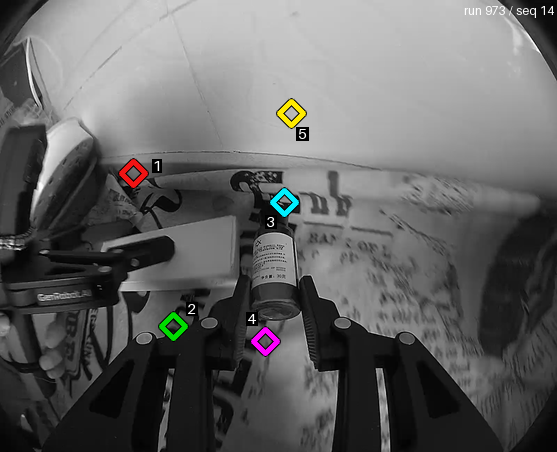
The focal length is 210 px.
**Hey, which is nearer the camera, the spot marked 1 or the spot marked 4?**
spot marked 4

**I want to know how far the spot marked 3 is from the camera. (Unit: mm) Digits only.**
171

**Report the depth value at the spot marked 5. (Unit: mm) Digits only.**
141

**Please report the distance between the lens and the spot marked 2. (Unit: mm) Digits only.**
140

